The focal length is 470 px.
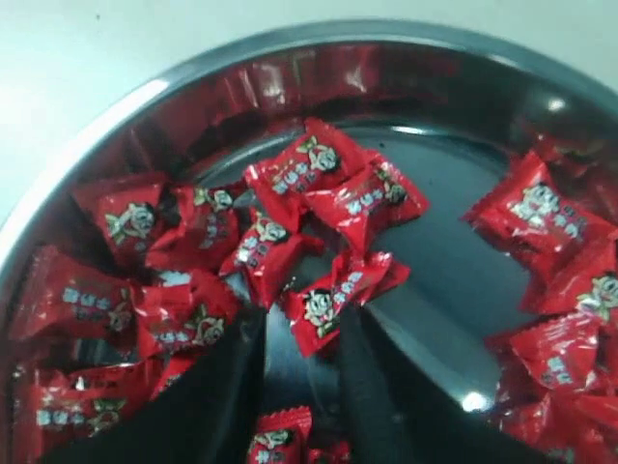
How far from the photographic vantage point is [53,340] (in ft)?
0.479

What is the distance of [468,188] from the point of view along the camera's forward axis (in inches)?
6.92

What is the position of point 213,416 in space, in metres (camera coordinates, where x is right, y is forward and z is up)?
(-0.014, 0.070, -0.030)

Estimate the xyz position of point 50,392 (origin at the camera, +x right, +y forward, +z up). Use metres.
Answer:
(-0.073, 0.136, -0.051)

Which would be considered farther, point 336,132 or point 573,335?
point 336,132

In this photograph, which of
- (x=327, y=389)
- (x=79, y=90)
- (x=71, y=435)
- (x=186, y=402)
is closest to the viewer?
(x=186, y=402)

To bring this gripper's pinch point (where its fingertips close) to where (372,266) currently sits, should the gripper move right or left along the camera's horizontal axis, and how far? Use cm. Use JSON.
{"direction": "right", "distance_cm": 2.1}

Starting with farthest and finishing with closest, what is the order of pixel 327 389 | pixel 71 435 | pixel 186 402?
1. pixel 327 389
2. pixel 71 435
3. pixel 186 402

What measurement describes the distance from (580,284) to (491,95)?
0.221 feet

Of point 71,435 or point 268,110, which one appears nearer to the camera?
point 71,435

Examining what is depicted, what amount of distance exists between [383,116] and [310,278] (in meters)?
0.067

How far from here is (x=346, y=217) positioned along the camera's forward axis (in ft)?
0.496

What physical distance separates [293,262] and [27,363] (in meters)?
0.084

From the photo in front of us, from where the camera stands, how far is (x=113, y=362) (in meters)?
0.161

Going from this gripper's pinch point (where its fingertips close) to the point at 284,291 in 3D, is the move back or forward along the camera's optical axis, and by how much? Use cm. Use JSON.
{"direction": "forward", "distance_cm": 3.5}

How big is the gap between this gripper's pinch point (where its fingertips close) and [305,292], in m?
0.032

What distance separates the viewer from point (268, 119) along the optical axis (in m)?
0.176

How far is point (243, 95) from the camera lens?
16.3 centimetres

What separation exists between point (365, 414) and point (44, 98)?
176 millimetres

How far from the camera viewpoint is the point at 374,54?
156 millimetres

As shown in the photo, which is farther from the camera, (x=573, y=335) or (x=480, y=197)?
(x=480, y=197)

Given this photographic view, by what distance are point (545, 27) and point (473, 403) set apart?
0.485ft

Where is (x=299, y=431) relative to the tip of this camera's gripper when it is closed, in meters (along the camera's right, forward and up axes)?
(-0.002, 0.023, -0.033)

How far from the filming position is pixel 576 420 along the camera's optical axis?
0.445 feet

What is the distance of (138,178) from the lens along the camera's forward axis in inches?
5.92

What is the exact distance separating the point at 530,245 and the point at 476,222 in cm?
1.9

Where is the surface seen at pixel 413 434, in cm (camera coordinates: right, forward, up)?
(1.5, 6.6, -3.1)
